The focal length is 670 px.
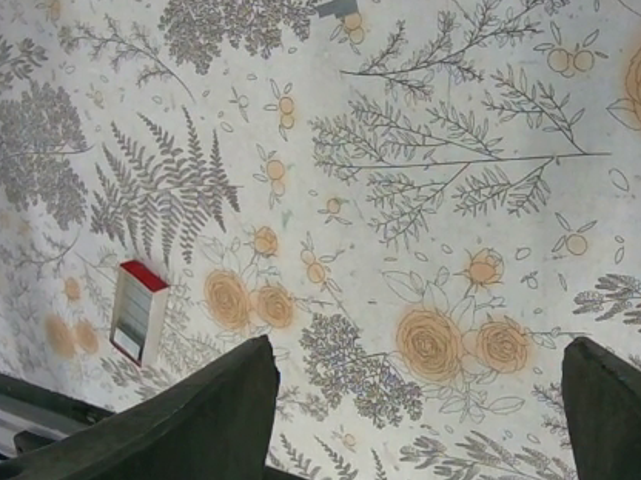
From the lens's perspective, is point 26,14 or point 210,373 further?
point 26,14

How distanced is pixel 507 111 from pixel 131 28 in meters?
0.25

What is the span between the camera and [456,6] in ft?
0.94

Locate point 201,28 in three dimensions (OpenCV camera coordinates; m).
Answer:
(-0.064, -0.117, 0.389)

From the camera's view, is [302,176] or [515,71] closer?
[515,71]

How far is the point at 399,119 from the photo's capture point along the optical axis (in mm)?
318

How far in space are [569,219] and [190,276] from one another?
25.9cm

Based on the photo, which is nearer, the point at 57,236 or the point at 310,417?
the point at 310,417

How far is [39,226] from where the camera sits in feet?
1.81

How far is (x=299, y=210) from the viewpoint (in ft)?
1.23

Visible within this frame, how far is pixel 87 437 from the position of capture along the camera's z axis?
0.10 m

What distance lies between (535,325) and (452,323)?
4.4 centimetres

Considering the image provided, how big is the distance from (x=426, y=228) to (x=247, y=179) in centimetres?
12.0

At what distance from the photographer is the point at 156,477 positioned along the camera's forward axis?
0.09m

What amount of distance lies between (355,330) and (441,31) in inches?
6.44

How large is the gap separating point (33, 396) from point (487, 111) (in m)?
0.52

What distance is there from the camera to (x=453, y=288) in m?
0.32

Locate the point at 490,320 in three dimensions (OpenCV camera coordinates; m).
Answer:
(0.082, 0.039, 0.311)

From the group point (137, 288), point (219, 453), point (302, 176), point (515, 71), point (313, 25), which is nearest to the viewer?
point (219, 453)

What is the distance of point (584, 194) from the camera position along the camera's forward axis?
26.8cm

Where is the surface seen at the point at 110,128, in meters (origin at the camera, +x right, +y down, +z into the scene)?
(-0.135, -0.073, 0.465)

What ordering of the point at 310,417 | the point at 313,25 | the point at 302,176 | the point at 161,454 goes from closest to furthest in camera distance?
the point at 161,454 < the point at 313,25 < the point at 302,176 < the point at 310,417

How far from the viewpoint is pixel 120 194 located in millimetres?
475
